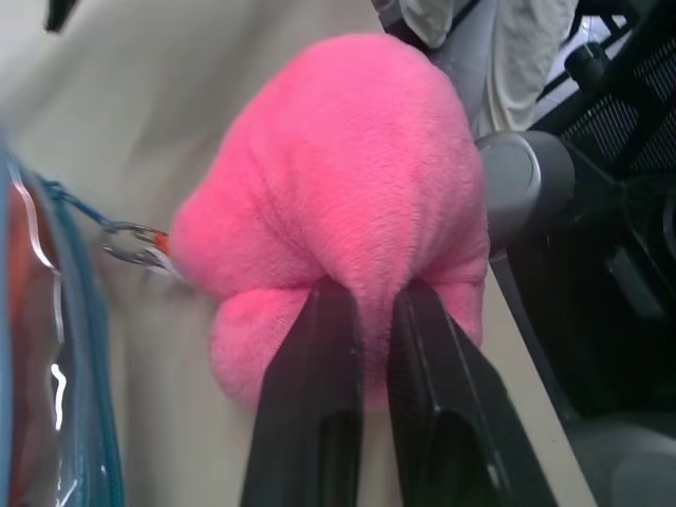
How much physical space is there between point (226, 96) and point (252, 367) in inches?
5.53

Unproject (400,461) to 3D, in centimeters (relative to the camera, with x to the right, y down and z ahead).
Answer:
(1.1, 3.6, 7.1)

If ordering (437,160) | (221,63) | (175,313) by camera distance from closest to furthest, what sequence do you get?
(437,160)
(175,313)
(221,63)

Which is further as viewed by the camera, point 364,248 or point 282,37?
point 282,37

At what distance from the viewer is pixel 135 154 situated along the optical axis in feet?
0.563

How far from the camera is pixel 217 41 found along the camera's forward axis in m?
0.207

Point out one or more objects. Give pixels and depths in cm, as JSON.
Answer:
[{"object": "plush", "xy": [339, 181], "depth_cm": 8.4}]

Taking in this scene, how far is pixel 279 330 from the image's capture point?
9.6 centimetres

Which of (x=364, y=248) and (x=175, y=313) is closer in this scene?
(x=364, y=248)

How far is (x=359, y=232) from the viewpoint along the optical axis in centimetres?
8.0

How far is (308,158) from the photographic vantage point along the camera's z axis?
0.283 ft

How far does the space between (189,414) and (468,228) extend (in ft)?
0.336

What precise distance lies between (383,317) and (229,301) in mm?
47

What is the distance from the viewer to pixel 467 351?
6.8 cm

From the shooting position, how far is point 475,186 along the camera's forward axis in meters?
0.091

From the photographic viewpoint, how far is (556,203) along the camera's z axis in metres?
0.327

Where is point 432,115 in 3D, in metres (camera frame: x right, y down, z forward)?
(0.021, -0.030, 0.090)

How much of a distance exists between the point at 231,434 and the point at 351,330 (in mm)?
84
